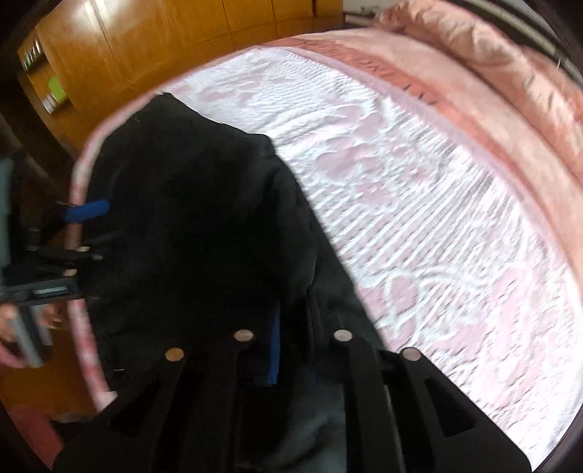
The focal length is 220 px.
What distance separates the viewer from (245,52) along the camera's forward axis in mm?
430

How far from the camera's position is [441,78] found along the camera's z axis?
0.341 metres

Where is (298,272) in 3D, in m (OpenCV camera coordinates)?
(0.003, 0.019, 0.127)

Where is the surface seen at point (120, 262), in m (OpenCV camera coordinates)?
(-0.141, 0.019, 0.143)

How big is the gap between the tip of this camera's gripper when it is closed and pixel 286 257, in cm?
2.7

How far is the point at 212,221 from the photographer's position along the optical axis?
0.511ft

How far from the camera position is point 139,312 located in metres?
0.130

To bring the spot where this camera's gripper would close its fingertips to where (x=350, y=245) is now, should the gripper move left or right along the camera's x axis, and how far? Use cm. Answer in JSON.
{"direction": "right", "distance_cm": 4.6}

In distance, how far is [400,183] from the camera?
0.203 metres

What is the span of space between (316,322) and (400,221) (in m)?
0.137

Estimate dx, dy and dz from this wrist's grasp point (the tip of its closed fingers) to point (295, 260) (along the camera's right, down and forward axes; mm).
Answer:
(0, -25, 2)

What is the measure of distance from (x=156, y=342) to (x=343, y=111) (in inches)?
12.75

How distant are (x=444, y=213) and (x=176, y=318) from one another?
24.8cm

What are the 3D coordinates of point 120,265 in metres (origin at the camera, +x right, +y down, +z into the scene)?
(-0.140, 0.021, 0.142)

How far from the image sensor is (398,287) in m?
0.161

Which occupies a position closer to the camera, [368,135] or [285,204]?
[285,204]

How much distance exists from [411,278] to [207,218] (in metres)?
0.166

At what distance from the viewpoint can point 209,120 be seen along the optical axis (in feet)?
0.655

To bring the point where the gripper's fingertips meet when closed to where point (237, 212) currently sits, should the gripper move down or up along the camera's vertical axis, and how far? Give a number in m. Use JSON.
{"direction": "up", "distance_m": 0.056}

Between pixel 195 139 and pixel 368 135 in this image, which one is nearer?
pixel 195 139

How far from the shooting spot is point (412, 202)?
193 millimetres

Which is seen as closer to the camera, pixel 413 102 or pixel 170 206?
pixel 170 206

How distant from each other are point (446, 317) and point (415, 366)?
121 mm

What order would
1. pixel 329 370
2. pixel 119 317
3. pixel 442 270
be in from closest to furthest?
pixel 329 370 → pixel 119 317 → pixel 442 270

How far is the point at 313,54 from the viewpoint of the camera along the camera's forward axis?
0.369 m

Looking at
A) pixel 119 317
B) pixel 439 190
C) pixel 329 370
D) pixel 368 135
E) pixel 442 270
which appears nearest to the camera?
pixel 329 370

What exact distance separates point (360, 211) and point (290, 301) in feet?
0.367
